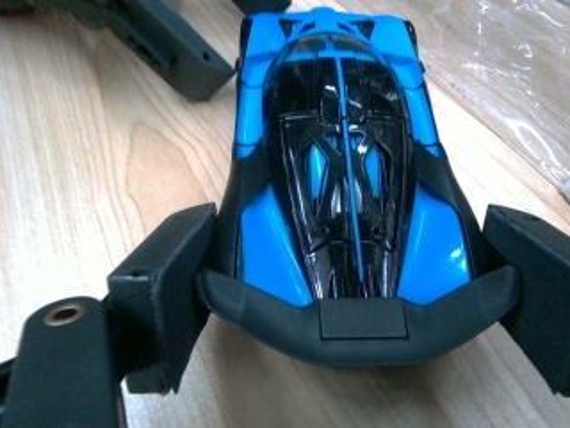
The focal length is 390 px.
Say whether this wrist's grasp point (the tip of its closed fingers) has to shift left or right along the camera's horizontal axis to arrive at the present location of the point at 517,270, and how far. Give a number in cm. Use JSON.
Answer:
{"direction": "right", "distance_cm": 3.2}

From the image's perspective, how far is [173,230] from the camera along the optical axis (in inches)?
3.18

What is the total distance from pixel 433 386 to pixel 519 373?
0.024 m

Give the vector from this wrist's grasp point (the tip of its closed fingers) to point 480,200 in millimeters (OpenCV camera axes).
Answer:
(51, -11, 18)

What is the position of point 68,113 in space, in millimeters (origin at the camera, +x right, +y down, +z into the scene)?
(-84, -39, 156)

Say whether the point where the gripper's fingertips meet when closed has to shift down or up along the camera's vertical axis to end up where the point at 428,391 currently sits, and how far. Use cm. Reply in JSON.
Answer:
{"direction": "down", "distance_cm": 3.9}

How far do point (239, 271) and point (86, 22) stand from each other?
0.352 feet

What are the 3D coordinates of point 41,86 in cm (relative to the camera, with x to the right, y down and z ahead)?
(-10.0, -5.3, 16.5)

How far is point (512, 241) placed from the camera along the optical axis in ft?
0.257

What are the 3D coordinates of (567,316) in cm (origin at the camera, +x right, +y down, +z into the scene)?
(4.9, 1.8, 6.4)

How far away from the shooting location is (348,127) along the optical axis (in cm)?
9.6

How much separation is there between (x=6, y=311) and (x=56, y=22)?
0.146 meters

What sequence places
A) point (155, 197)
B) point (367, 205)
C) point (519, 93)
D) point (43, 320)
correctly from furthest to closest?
point (519, 93) > point (155, 197) > point (367, 205) > point (43, 320)

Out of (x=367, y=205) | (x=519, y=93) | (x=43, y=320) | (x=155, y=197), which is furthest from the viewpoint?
(x=519, y=93)

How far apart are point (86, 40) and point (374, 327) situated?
0.612ft

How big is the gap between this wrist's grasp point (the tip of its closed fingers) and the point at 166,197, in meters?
0.061

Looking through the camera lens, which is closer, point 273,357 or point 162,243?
point 162,243

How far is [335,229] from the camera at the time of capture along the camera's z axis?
8.4 centimetres

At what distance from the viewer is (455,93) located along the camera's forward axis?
0.159 metres

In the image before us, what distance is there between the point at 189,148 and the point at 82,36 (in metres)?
0.092

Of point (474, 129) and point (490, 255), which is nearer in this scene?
point (490, 255)

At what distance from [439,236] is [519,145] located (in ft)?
0.286

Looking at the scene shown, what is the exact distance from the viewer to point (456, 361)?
10.1 cm

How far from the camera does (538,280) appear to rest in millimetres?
71

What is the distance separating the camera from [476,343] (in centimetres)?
10.3

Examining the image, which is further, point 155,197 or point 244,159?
point 155,197

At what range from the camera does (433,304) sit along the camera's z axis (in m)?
0.068
